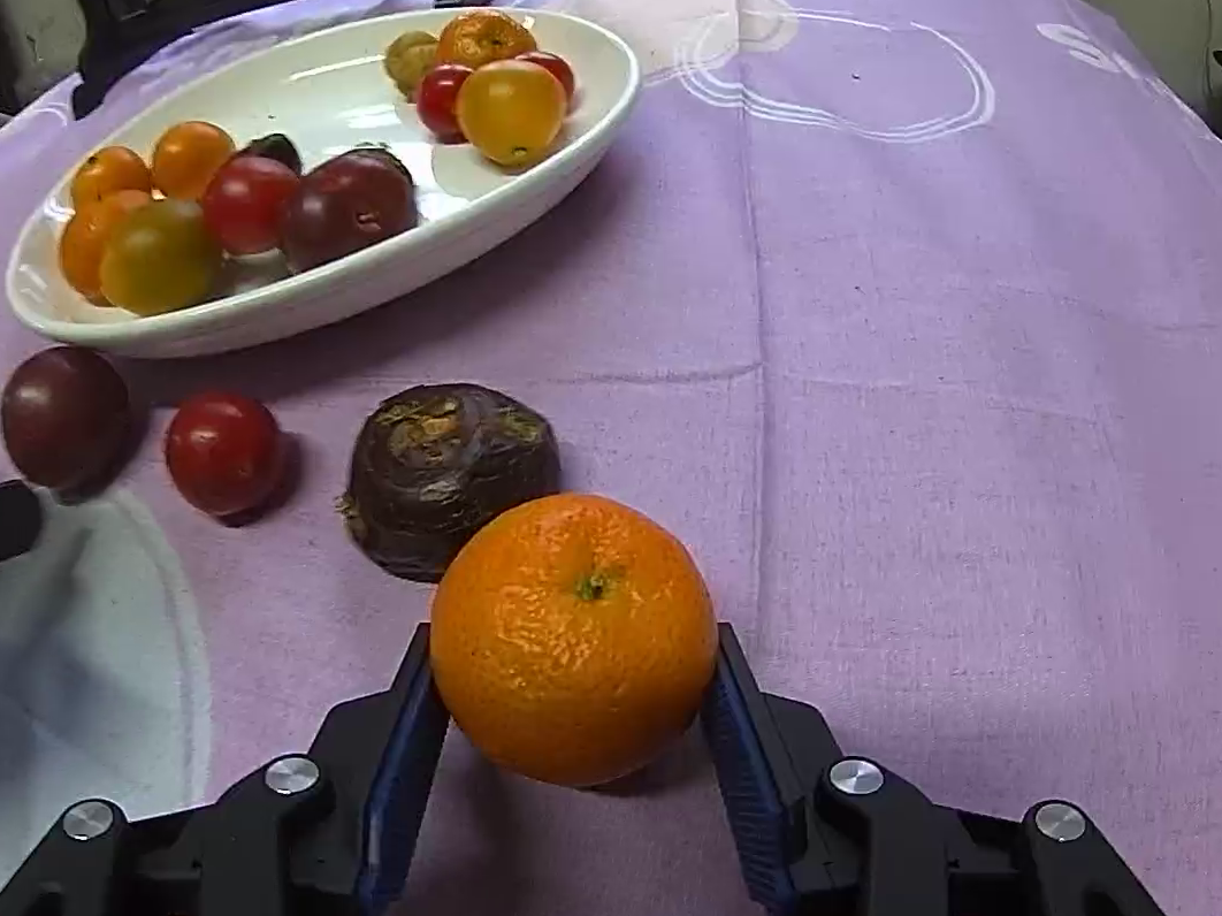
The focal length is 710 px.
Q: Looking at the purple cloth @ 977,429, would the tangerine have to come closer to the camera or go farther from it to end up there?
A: Farther.
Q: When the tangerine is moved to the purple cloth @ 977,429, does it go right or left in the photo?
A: Right.
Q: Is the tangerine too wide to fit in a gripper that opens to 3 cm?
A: Yes.
